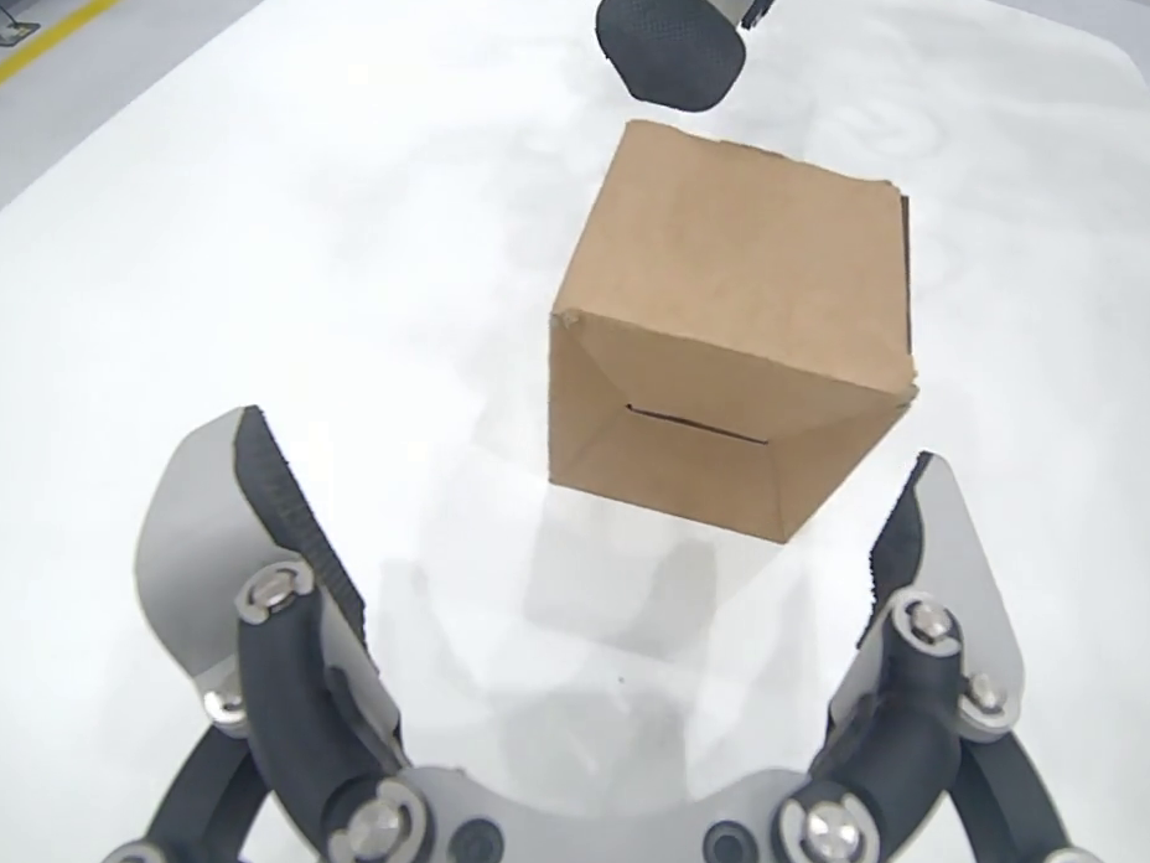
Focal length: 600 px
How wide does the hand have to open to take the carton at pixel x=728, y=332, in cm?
8.0 cm.

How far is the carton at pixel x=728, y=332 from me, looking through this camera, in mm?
130 mm.

